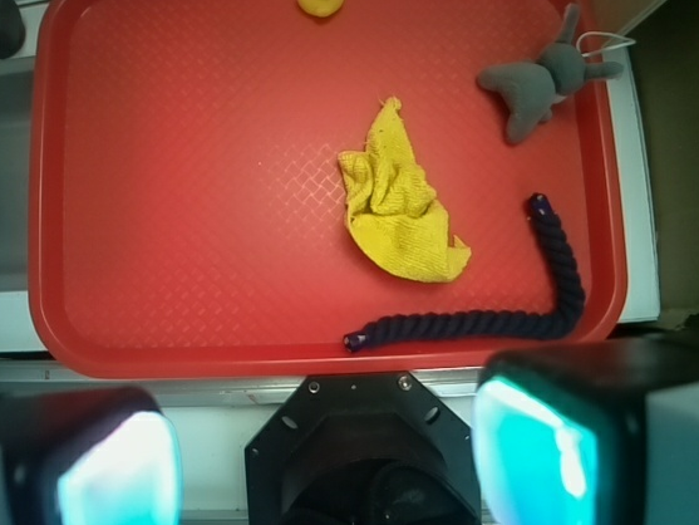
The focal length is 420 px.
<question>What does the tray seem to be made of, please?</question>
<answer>Hard textured plastic</answer>
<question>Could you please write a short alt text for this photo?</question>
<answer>A robot gripper is positioned over a tray holding a few soft objects.</answer>
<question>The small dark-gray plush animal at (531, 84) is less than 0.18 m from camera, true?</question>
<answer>no</answer>
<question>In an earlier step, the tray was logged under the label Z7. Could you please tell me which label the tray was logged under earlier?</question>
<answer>The tray was logged under the label Z7.</answer>
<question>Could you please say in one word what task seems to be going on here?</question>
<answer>Picking</answer>
